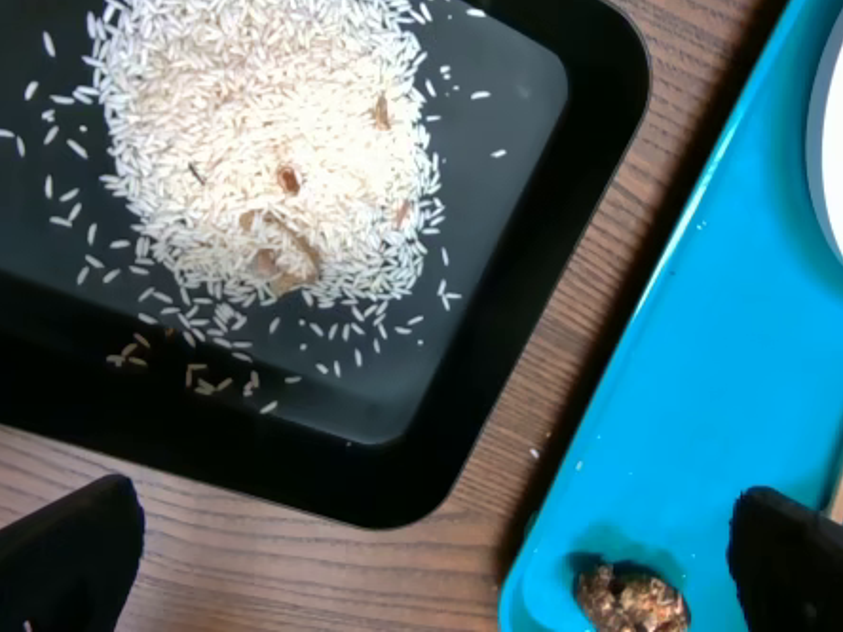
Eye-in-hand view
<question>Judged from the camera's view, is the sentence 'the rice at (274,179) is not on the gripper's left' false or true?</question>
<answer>false</answer>
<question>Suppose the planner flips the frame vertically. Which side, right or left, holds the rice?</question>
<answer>left</answer>
